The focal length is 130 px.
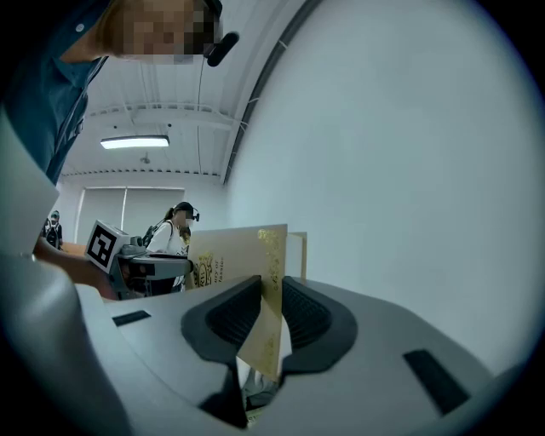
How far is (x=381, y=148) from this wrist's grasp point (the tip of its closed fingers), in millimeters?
377

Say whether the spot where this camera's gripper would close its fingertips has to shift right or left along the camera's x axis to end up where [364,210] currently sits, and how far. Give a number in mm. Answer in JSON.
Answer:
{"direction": "right", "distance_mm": 243}

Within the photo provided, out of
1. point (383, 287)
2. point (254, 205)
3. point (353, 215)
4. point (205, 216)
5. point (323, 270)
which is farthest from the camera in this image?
point (205, 216)

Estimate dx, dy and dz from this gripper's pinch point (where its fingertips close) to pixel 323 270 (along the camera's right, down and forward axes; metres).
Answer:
(0.178, 0.132, 0.305)

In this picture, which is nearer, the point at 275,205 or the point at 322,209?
the point at 322,209

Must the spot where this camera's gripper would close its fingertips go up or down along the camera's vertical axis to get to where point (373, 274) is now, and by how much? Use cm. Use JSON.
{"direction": "down", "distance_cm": 9.1}

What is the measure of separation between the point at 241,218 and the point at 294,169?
1137mm

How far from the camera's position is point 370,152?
270 mm

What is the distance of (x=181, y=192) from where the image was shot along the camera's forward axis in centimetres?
298.4

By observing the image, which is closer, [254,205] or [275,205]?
[275,205]

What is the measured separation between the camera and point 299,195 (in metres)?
0.550

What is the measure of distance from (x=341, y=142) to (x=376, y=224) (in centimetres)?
27.1

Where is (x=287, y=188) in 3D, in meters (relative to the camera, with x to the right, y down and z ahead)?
(0.069, -0.142, 0.637)

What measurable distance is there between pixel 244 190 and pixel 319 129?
3.780 feet

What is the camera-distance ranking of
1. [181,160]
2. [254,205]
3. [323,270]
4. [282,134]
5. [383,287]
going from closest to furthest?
[383,287], [323,270], [282,134], [254,205], [181,160]

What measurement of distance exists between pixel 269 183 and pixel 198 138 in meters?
1.964

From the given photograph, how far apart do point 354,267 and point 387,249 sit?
0.107 meters

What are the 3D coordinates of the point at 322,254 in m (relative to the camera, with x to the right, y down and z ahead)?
(0.168, 0.130, 0.422)

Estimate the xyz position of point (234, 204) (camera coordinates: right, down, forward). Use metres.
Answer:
(-0.634, -0.195, 2.027)

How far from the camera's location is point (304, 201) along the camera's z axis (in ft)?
1.699

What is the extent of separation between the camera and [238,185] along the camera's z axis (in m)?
1.835

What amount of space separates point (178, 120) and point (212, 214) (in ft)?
7.735

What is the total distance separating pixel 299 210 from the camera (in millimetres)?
548

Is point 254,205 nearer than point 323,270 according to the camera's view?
No

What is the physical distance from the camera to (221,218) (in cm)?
329.3

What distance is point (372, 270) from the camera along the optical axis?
26.2cm

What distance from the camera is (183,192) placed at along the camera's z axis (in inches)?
118.18
